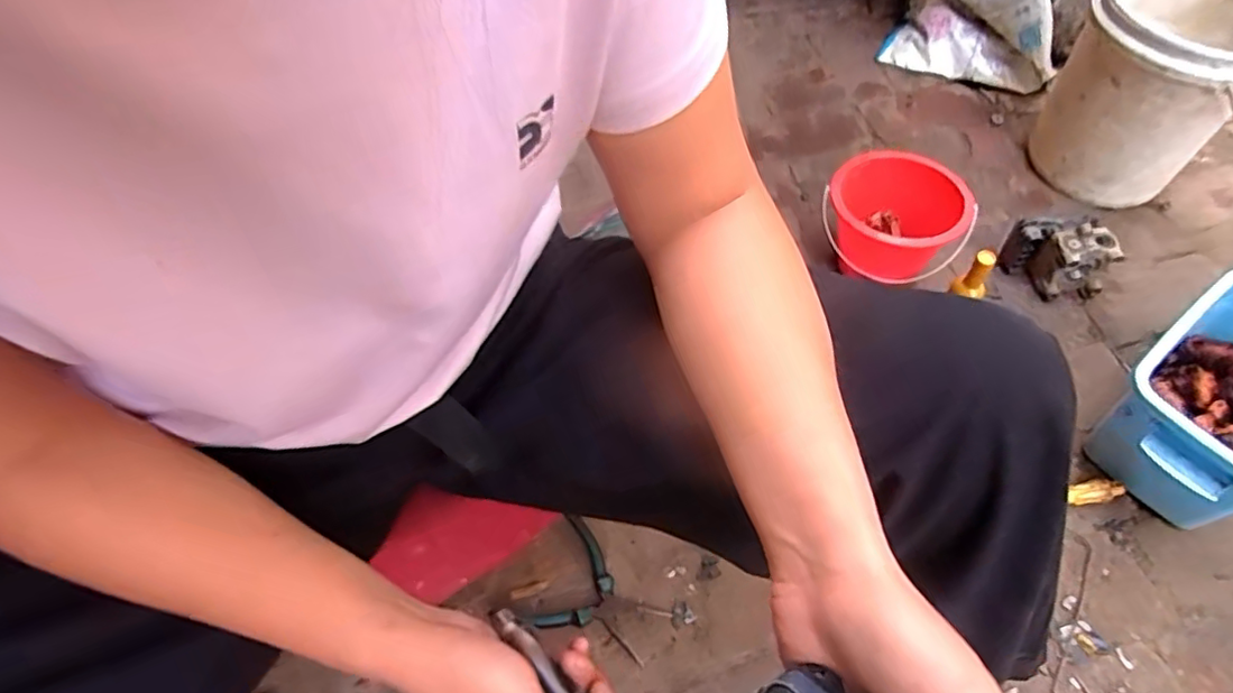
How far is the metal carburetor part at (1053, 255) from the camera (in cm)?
91.2
